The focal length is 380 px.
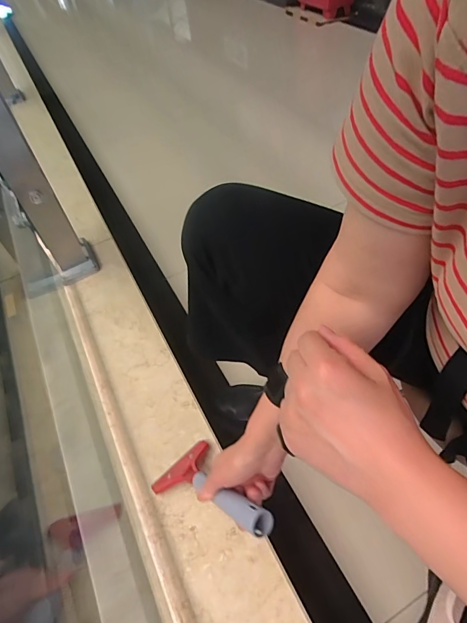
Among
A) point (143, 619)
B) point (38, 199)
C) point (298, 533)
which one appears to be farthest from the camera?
point (38, 199)

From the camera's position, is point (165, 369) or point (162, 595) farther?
point (165, 369)

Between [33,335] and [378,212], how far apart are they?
68.5 centimetres

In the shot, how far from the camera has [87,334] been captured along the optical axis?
0.73m

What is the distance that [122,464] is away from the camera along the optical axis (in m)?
0.58

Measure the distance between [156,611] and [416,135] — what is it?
0.57 m

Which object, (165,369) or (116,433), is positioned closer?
(116,433)

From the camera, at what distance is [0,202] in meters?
0.68

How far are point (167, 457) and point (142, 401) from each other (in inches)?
4.16

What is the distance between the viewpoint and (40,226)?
2.559 feet

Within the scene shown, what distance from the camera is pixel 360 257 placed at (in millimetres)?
306

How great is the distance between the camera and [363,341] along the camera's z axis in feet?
1.21

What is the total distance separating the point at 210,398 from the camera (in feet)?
2.40

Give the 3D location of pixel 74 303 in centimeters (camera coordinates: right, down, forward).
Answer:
(-32.5, -1.5, 78.4)

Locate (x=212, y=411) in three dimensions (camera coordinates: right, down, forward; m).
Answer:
(-0.039, 0.188, 0.719)

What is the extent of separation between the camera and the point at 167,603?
47.5cm

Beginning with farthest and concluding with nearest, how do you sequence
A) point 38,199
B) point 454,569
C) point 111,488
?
point 38,199, point 111,488, point 454,569

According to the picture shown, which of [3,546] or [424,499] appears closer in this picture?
[424,499]

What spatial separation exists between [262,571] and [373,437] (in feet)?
1.19

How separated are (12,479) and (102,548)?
24.4 centimetres

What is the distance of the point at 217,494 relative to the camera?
0.46 metres

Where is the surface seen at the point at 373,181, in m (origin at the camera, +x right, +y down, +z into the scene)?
(0.091, -0.084, 0.248)
